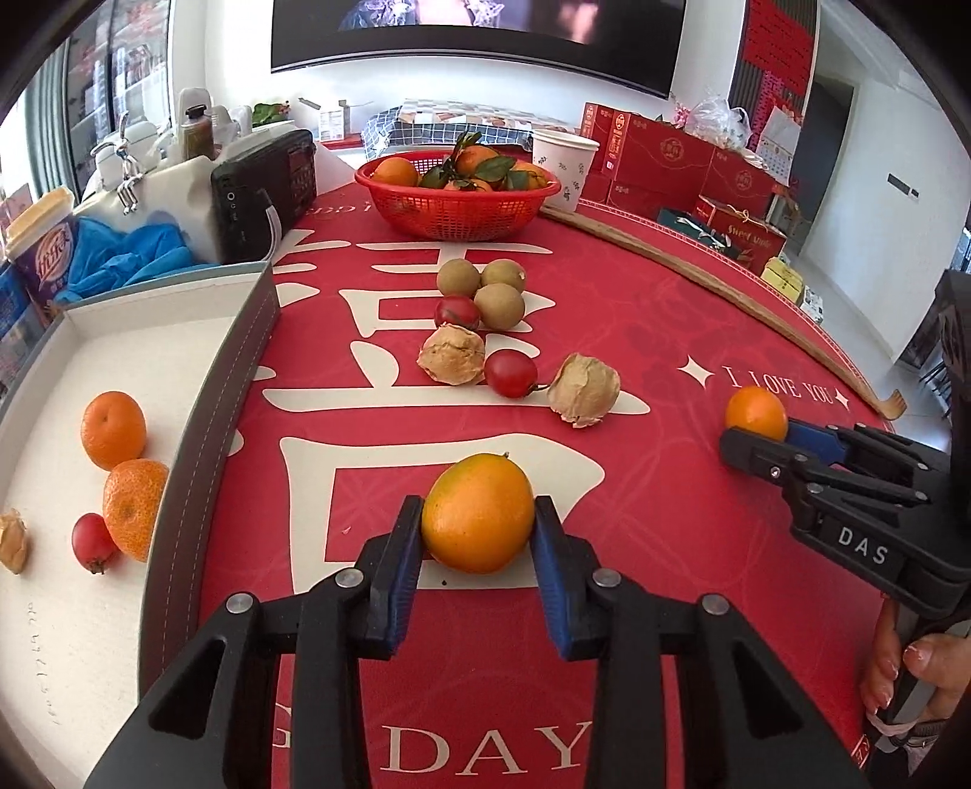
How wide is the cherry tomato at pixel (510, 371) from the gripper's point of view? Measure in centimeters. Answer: Best guess: 2.3 centimeters.
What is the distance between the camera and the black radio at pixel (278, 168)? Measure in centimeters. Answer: It's 21.7 centimeters away.
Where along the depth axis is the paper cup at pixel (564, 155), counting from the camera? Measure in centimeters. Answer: I'd say 29.1 centimeters.
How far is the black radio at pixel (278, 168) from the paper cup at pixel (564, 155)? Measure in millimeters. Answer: 260 millimeters or so.
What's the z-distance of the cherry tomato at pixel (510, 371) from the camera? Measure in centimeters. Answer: It's 15.5 centimeters away.
